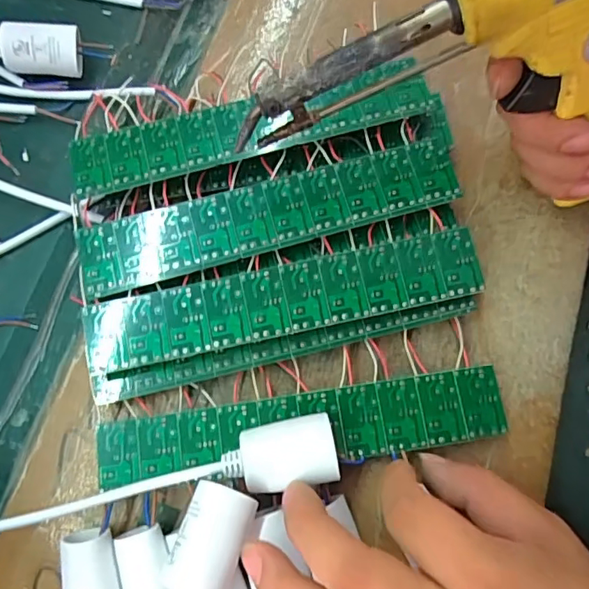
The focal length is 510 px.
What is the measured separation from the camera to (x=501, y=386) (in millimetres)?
278

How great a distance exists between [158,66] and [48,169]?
3.87 inches

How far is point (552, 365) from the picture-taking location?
0.915ft

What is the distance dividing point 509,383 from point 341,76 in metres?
0.18

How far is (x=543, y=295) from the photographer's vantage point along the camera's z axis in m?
0.29

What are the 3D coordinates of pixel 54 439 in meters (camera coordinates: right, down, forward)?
(-0.127, 0.077, 0.272)

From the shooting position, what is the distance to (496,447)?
0.881 ft

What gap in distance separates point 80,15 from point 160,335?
244 millimetres

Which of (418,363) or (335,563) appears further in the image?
(418,363)

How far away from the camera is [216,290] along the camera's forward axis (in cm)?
26.3

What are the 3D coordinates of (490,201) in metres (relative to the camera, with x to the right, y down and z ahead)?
(0.117, -0.056, 0.306)

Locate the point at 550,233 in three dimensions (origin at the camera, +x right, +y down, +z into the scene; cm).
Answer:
(14.9, -3.6, 30.0)

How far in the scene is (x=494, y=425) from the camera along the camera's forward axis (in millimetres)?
257

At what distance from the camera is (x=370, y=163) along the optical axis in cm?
28.0

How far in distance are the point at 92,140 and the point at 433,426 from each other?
239 millimetres

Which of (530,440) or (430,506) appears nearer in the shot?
(430,506)

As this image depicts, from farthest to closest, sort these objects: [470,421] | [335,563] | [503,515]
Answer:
[470,421] → [503,515] → [335,563]

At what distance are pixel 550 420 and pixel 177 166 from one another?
9.50 inches

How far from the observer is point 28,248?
0.995 ft

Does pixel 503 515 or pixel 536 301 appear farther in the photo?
pixel 536 301

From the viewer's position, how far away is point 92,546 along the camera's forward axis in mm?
231

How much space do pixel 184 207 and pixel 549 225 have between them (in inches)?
8.29

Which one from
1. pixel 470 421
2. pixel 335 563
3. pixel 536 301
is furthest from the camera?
pixel 536 301
